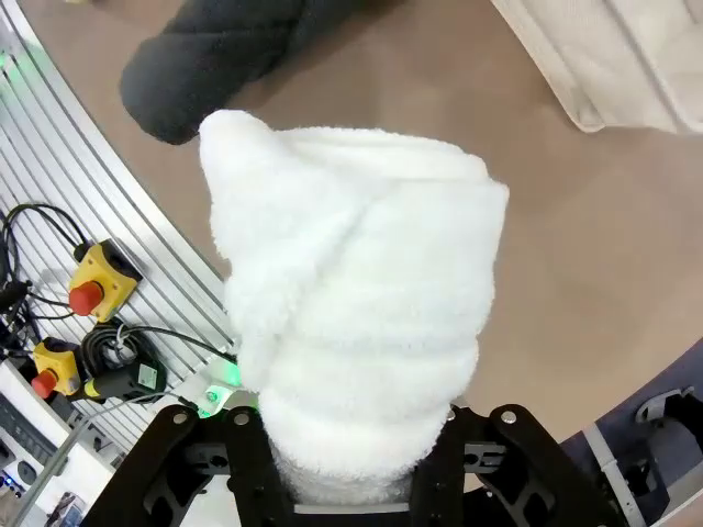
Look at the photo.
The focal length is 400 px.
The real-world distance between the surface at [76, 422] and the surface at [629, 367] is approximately 906 millimeters.
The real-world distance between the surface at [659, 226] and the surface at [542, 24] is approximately 234 millimeters.
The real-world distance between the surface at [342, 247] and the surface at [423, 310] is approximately 21 millimeters.
